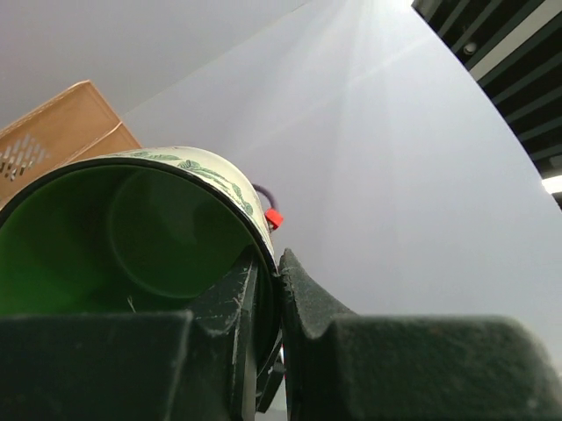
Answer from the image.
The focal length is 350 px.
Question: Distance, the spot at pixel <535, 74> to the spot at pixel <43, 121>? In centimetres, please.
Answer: ~261.0 centimetres

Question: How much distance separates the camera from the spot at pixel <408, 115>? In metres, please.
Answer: That's 0.785 metres.

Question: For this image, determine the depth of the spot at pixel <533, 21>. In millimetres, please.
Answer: 1930 millimetres.

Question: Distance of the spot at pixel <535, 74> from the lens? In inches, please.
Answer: Roughly 82.6 inches.

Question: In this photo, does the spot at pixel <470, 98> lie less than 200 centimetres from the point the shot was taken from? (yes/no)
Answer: yes

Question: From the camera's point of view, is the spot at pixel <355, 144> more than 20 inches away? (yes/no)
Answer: yes

